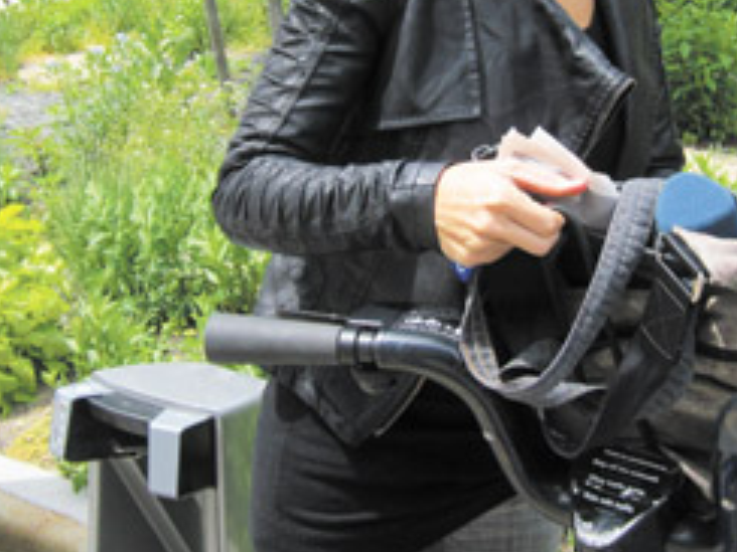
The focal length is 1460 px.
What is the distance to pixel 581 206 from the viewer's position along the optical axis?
1294 mm

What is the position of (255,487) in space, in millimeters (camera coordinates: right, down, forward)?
(-137, 256, 1815)

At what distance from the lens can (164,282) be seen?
4.34m

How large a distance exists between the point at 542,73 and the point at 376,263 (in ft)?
0.93

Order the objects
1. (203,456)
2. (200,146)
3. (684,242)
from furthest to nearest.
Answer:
(200,146), (203,456), (684,242)

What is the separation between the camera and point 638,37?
1778 millimetres

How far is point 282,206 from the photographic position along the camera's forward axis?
5.02 feet

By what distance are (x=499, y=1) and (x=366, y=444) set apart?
0.53 m

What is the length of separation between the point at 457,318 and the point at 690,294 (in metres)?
0.39

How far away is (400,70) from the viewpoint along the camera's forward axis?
160 cm

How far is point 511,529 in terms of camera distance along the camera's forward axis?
1.84m

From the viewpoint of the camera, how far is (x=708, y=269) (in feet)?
3.91

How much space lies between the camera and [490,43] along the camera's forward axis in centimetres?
162

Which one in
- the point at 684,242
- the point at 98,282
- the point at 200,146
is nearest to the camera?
the point at 684,242

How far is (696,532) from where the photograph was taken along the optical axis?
1.33 meters

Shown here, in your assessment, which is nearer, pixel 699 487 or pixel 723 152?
pixel 699 487

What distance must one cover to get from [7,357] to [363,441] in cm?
263

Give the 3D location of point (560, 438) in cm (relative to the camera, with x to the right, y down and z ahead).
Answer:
(18, 15, 138)

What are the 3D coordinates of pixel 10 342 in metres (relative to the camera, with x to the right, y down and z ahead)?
(-1.00, 0.18, 4.16)

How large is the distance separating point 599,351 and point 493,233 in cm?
16

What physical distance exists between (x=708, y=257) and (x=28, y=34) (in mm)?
7364

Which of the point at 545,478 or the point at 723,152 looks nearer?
the point at 545,478

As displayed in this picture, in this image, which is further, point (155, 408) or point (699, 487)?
point (155, 408)
